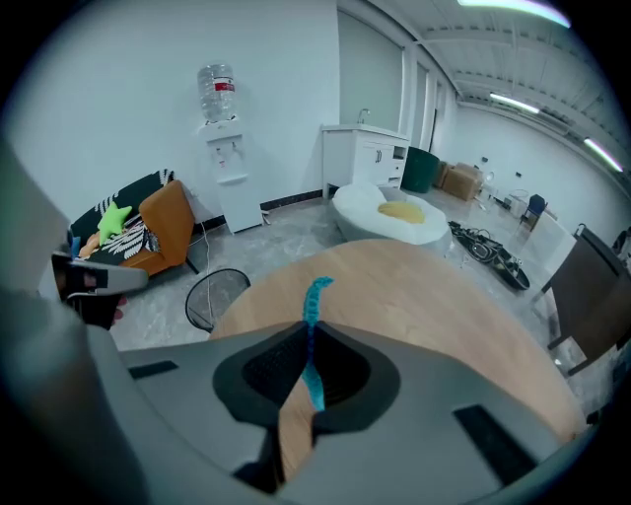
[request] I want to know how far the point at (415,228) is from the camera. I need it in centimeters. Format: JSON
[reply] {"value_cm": 76.3}
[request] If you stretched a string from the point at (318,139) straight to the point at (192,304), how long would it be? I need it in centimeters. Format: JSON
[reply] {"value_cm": 169.6}
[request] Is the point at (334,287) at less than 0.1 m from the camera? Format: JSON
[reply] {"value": false}
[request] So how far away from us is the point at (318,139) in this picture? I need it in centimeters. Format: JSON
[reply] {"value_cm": 132.9}
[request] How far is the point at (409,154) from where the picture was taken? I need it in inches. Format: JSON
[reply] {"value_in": 66.1}
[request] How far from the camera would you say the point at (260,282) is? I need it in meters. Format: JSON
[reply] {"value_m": 0.239}
